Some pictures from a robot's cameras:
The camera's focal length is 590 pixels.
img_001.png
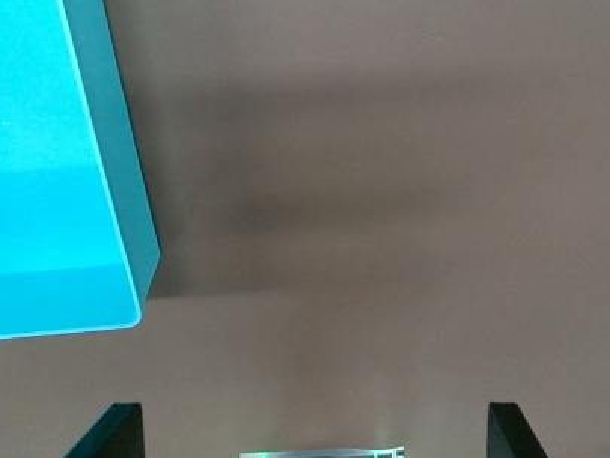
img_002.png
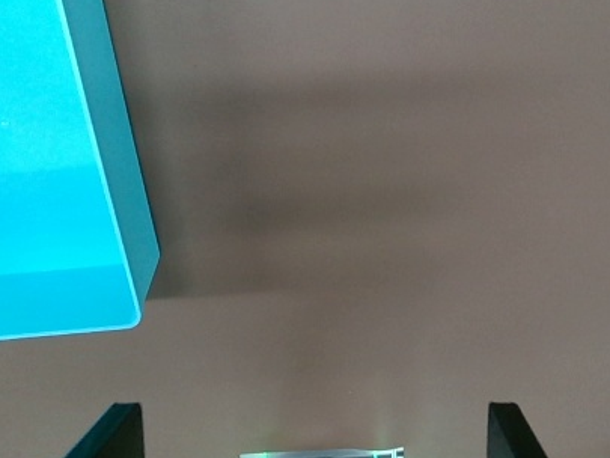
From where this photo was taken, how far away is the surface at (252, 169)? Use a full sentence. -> The range from the camera to the surface at (252, 169) is 0.56 m.
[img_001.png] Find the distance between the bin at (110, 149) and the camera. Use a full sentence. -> The bin at (110, 149) has a depth from the camera of 0.47 m.
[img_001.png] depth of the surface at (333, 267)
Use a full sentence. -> Relative to the camera, the surface at (333, 267) sits at a depth of 0.60 m.
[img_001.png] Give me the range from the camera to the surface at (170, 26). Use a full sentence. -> From where the picture was taken, the surface at (170, 26) is about 0.50 m away.
